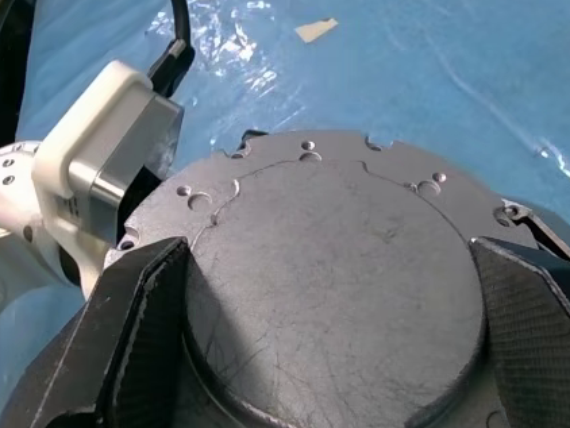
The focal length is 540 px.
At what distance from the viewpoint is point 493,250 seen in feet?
0.31

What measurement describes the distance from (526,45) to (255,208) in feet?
0.68

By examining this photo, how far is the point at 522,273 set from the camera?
3.31 inches

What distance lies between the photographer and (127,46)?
1.588ft

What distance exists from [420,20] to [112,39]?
326 millimetres

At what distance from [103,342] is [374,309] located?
0.151ft

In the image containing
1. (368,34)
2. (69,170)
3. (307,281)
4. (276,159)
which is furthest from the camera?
(368,34)

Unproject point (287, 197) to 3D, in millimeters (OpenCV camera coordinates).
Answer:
(0, -3, 110)

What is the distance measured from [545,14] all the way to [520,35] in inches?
0.64

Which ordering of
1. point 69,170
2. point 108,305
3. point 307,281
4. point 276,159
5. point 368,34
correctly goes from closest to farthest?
1. point 108,305
2. point 307,281
3. point 276,159
4. point 69,170
5. point 368,34

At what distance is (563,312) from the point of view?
0.236ft

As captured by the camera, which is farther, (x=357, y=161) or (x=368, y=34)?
(x=368, y=34)

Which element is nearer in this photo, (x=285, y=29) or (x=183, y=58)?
(x=183, y=58)

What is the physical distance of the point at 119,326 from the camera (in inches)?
2.79

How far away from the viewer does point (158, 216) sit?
11.2 cm

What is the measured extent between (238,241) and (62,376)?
4.7 centimetres

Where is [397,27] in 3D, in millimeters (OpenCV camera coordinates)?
(66, -109, 315)

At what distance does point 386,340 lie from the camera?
0.09 meters

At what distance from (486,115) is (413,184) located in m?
0.15

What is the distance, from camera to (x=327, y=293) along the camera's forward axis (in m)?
0.10

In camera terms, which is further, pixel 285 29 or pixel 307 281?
pixel 285 29

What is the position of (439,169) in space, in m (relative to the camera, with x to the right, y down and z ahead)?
(0.034, -0.010, 0.120)

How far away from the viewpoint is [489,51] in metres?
0.27
